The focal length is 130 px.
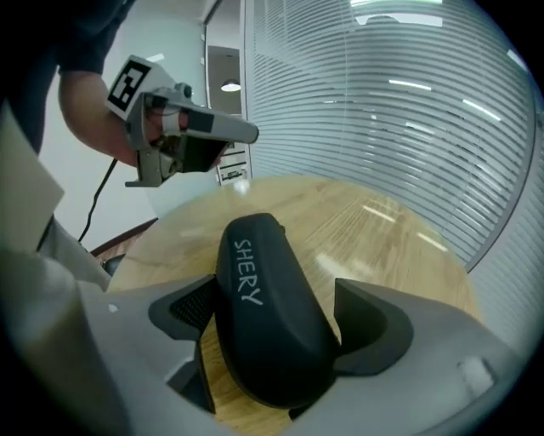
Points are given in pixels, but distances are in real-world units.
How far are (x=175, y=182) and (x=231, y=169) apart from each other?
95.0 cm

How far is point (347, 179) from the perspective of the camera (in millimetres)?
415

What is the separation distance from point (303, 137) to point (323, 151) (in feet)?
0.35

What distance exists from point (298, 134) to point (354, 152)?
0.25 meters

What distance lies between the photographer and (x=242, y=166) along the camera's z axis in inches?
78.84

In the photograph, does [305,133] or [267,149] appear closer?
[305,133]

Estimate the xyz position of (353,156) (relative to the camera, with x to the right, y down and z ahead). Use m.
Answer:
(0.267, -0.201, 0.364)

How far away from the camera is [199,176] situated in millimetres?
1658

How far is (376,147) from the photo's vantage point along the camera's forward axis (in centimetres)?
29.3

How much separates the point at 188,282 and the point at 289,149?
24.58 inches

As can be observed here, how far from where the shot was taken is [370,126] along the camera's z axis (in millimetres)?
279

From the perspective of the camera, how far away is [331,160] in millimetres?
435

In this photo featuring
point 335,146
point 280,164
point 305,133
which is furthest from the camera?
point 280,164

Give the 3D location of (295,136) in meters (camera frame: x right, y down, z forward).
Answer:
(0.099, -0.352, 0.507)

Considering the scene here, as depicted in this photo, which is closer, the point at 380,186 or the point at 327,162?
the point at 380,186

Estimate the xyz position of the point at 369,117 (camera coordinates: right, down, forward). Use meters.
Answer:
(0.284, -0.291, 0.269)

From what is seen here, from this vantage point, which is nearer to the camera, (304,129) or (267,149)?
(304,129)

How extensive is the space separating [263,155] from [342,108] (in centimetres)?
50.8

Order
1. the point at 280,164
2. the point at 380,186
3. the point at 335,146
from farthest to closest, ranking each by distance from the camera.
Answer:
the point at 280,164 → the point at 335,146 → the point at 380,186

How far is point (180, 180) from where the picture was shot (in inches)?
59.16

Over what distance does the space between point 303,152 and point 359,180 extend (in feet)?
0.84

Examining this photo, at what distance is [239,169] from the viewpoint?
220.6 centimetres

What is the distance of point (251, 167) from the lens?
0.89m
